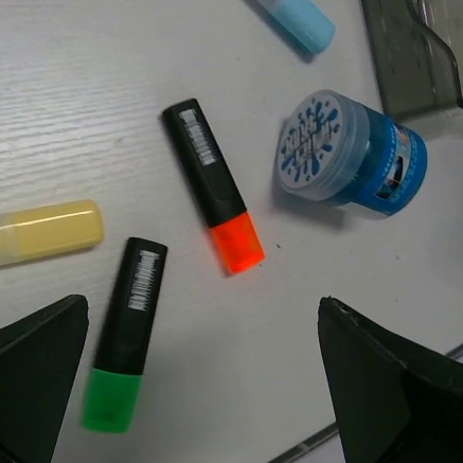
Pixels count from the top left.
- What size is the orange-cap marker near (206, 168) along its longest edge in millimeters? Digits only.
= 102
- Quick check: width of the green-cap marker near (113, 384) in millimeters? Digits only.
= 26
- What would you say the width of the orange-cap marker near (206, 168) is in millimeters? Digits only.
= 24
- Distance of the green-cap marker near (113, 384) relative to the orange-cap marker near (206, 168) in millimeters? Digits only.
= 129
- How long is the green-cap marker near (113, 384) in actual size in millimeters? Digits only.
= 104
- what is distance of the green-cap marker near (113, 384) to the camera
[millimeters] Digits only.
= 218
